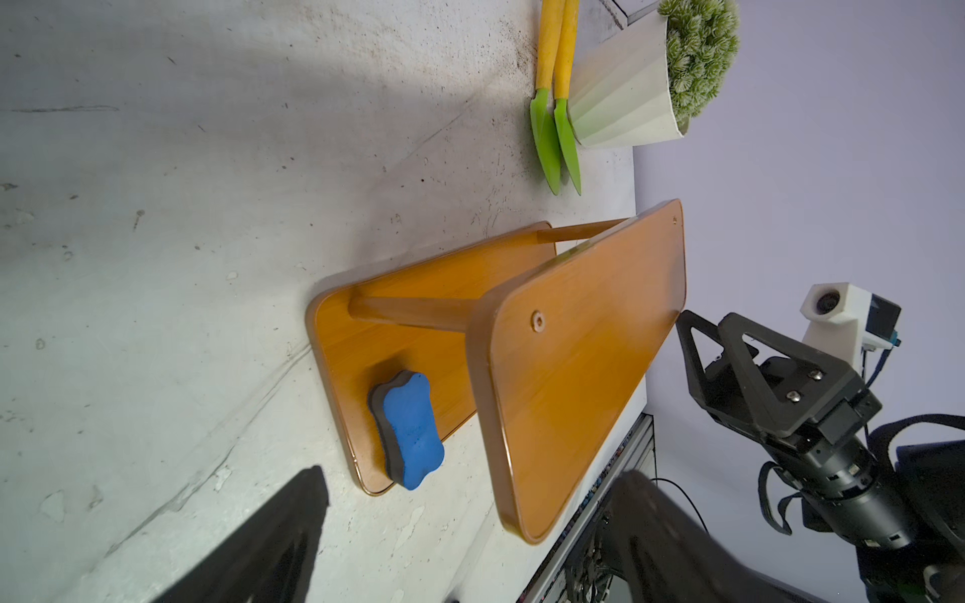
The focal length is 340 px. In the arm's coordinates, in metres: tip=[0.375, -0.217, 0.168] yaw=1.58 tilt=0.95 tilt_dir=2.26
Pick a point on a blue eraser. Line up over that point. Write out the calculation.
Blue eraser: at (400, 405)
Going straight down, the gripper lands at: (283, 403)
Error right in the image ≈ 0.058 m
Error up in the image ≈ -0.006 m
Image right, in the arm's axes = (cos(yaw), sin(yaw)) = (cos(1.58), sin(1.58)) = (-0.009, 1.000)
Image up, in the arm's axes = (-sin(yaw), cos(yaw)) = (-1.000, -0.009)
Move = error right × image right + error up × image up = 0.058 × (-0.009, 1.000) + (-0.006) × (-1.000, -0.009) = (0.005, 0.058) m
Goal = tip + move = (0.375, -0.217) + (0.005, 0.058) = (0.380, -0.159) m
Distance to move = √(0.005² + 0.058²) = 0.058 m
Already lined up (within 0.02 m)? 0.058 ≥ 0.02, so no
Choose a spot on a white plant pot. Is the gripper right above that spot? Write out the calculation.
White plant pot: at (621, 109)
Going straight down, the gripper lands at: (283, 403)
Error right in the image ≈ 0.333 m
Error up in the image ≈ 0.279 m
Image right, in the arm's axes = (cos(yaw), sin(yaw)) = (cos(1.58), sin(1.58)) = (-0.009, 1.000)
Image up, in the arm's axes = (-sin(yaw), cos(yaw)) = (-1.000, -0.009)
Move = error right × image right + error up × image up = 0.333 × (-0.009, 1.000) + 0.279 × (-1.000, -0.009) = (-0.282, 0.330) m
Goal = tip + move = (0.375, -0.217) + (-0.282, 0.330) = (0.093, 0.113) m
Distance to move = √((-0.282)² + 0.330²) = 0.434 m
Lined up (within 0.02 m)? 0.434 ≥ 0.02, so no
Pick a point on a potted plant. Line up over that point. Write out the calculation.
Potted plant: at (648, 80)
Going straight down, the gripper lands at: (283, 403)
Error right in the image ≈ 0.319 m
Error up in the image ≈ 0.289 m
Image right, in the arm's axes = (cos(yaw), sin(yaw)) = (cos(1.58), sin(1.58)) = (-0.009, 1.000)
Image up, in the arm's axes = (-sin(yaw), cos(yaw)) = (-1.000, -0.009)
Move = error right × image right + error up × image up = 0.319 × (-0.009, 1.000) + 0.289 × (-1.000, -0.009) = (-0.292, 0.316) m
Goal = tip + move = (0.375, -0.217) + (-0.292, 0.316) = (0.083, 0.099) m
Distance to move = √((-0.292)² + 0.316²) = 0.430 m
Already lined up (within 0.02 m)? 0.430 ≥ 0.02, so no
